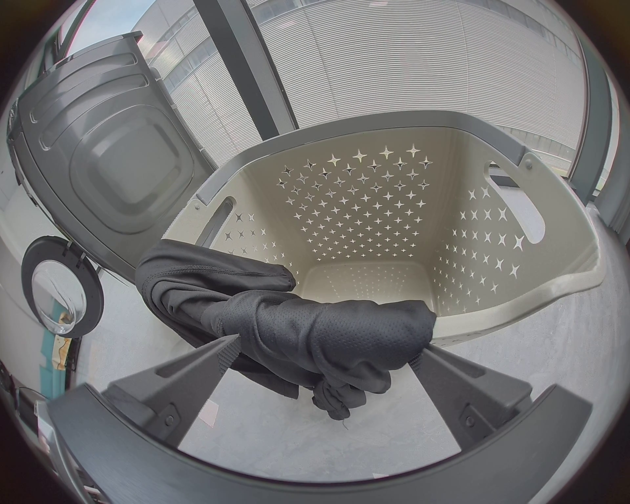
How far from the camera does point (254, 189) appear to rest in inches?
11.22

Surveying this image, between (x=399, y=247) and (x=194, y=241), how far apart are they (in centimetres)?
37.8

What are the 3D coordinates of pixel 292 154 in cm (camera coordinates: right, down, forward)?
(-3.6, -15.3, 24.4)

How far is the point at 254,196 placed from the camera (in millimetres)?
288

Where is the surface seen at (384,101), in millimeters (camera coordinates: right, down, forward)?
(214, -469, 401)

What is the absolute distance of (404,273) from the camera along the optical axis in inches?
14.89

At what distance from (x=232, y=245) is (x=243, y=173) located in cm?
12.3

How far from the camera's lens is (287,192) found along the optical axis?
30.1 cm

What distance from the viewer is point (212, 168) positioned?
436mm

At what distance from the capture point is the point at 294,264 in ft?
1.34

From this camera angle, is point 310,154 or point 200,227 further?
point 310,154

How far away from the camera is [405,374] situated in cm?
25.7

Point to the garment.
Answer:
[296,322]

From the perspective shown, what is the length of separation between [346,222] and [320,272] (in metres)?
0.17

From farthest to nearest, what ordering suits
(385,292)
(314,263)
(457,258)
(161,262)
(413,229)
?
(314,263)
(385,292)
(413,229)
(457,258)
(161,262)

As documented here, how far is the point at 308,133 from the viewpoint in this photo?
0.705 feet

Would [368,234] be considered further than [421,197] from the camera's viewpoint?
Yes

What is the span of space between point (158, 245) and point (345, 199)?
0.28 metres
